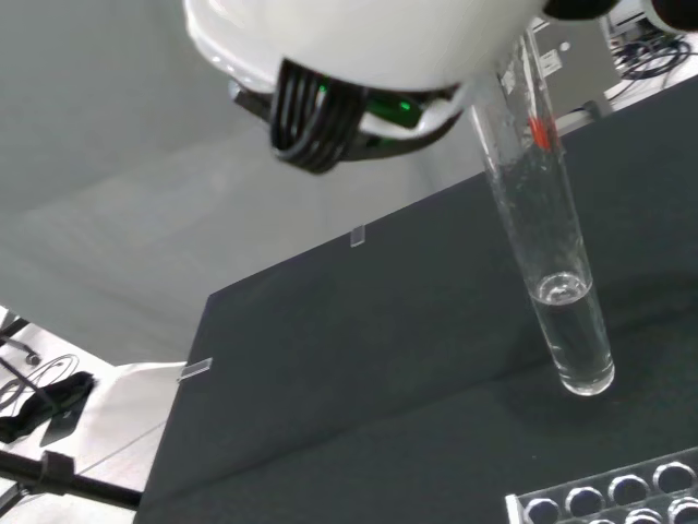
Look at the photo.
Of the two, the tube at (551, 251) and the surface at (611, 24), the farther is the surface at (611, 24).
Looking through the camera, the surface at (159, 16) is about 131.2 centimeters away.
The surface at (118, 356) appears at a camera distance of 192.3 centimeters.
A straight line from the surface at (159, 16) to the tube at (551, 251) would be 116.7 centimeters long.
